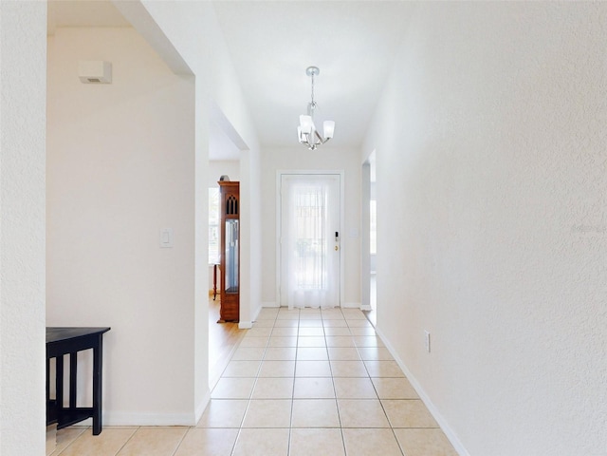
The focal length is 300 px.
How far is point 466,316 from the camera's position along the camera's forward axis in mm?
1480

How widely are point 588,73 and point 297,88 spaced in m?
2.63

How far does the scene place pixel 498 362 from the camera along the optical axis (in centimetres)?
122

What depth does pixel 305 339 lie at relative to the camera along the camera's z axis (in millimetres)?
3258

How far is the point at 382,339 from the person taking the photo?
10.5ft

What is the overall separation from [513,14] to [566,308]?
105 cm

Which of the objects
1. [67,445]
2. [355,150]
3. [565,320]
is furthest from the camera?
[355,150]

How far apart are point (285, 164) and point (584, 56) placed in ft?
13.4

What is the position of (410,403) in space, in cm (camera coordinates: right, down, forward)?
(71, 117, 202)

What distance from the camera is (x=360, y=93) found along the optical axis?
3248 mm

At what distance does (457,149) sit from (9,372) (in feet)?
6.15

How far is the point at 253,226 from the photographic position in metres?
3.98

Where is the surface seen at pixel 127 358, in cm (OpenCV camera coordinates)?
(-106, 79, 182)

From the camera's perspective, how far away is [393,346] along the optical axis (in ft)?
9.30

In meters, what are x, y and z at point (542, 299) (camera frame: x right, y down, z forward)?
(0.78, 0.23, 0.99)

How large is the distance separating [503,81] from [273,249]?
3881mm

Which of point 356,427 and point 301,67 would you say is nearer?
point 356,427

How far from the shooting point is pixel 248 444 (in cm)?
165

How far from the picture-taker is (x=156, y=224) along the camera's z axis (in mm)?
1835

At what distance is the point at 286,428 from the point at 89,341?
4.06 ft

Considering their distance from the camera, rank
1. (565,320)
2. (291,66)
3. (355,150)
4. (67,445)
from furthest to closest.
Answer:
(355,150), (291,66), (67,445), (565,320)

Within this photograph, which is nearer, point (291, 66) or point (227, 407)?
point (227, 407)
